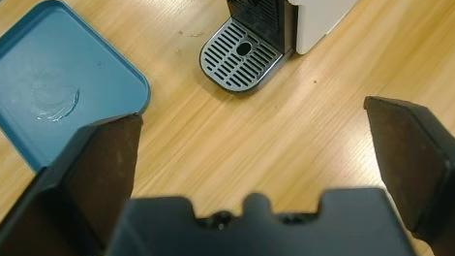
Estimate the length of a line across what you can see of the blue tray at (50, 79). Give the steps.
Actual span ≈ 17.3 cm
Edges: (1, 127), (107, 43)
Span in pixels = √((107 - 1)² + (127 - 43)²) = 135 px
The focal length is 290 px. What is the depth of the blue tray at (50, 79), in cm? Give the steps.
Depth = focal length × actual span / span in pixels = 290 × 17.3 / 135 = 37.2 cm
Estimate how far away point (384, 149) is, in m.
0.109
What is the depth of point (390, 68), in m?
0.338
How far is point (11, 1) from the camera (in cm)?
42.4
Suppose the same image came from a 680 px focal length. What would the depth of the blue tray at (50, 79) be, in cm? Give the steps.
Depth = focal length × actual span / span in pixels = 680 × 17.3 / 135 = 87.1 cm
